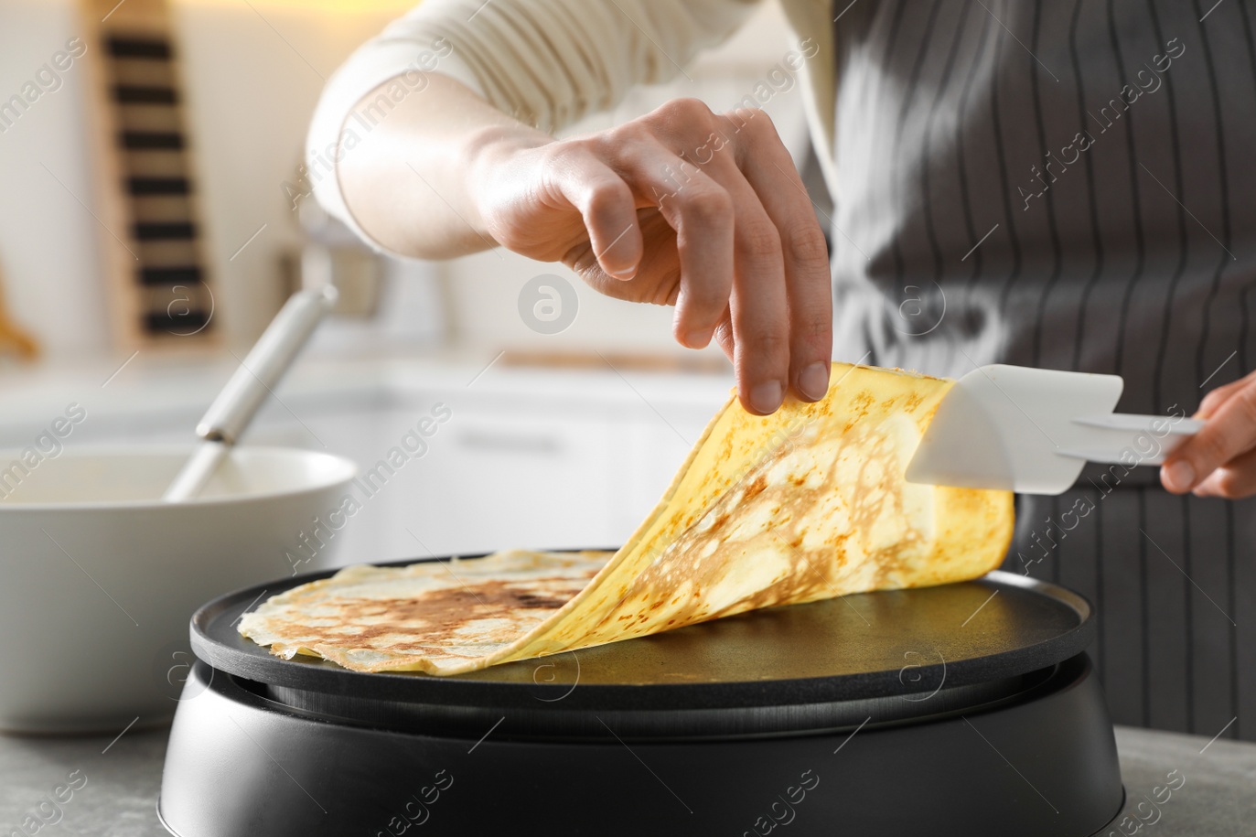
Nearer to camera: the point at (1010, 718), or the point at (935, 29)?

the point at (1010, 718)

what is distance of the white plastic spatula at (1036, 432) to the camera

around 736 mm

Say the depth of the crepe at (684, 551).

around 693 mm

